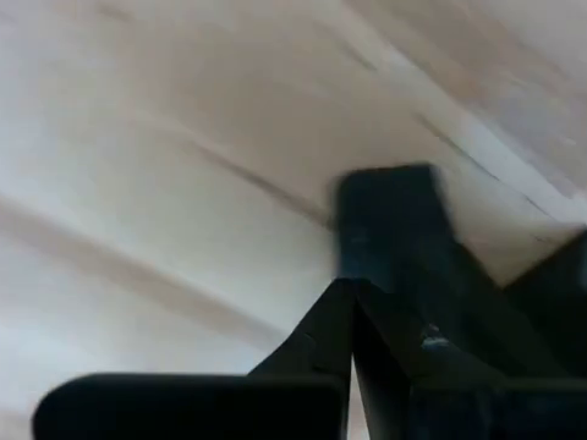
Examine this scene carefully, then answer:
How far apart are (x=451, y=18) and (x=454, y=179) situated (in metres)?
0.041

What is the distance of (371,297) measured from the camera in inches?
3.52

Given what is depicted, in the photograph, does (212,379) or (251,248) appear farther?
(251,248)

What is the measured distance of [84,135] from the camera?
9.8 cm

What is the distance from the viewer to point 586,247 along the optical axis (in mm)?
119

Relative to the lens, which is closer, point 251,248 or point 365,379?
point 365,379

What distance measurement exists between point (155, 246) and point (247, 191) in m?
0.032

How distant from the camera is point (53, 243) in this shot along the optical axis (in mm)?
113

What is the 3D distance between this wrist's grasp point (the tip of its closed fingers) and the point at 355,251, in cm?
1.2

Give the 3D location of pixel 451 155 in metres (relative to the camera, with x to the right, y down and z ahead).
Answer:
(0.043, -0.017, 0.105)

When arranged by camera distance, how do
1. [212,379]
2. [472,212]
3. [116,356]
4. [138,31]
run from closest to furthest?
1. [212,379]
2. [138,31]
3. [472,212]
4. [116,356]

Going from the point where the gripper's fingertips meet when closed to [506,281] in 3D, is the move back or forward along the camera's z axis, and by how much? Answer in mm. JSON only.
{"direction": "forward", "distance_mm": 18}

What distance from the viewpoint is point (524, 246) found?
12.1 centimetres

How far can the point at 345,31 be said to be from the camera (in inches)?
3.53

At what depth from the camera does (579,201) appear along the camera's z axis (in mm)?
114

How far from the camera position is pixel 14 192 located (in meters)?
0.105

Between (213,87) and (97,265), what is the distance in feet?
0.206

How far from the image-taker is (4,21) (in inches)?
3.39

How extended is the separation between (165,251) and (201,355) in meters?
0.043

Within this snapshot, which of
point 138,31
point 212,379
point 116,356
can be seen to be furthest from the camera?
point 116,356

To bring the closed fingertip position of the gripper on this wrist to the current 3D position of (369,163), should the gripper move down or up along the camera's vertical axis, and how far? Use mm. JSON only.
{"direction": "up", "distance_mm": 34}

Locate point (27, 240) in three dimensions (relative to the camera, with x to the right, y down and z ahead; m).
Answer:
(-0.073, 0.006, 0.111)

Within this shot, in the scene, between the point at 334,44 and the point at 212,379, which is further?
the point at 334,44

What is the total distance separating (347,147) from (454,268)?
48mm

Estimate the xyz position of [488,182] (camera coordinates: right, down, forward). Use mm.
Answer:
(56, -11, 110)

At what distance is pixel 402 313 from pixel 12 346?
0.408 ft

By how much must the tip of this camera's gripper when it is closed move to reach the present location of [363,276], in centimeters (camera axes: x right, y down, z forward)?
(0.5, -0.2, 0.8)
